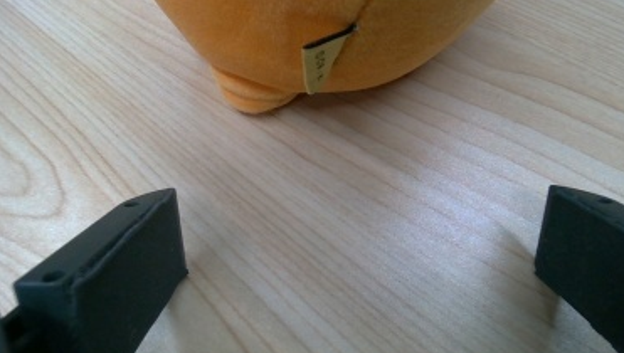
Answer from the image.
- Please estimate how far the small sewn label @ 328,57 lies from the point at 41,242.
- Looks like 0.091 m.
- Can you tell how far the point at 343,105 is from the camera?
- The depth is 0.119 m.
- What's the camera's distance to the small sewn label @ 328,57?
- It's 0.077 m away.
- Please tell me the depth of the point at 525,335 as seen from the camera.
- Its depth is about 0.086 m.
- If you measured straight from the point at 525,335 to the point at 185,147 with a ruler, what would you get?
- ~0.106 m
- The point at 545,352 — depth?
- Estimated at 0.085 m.
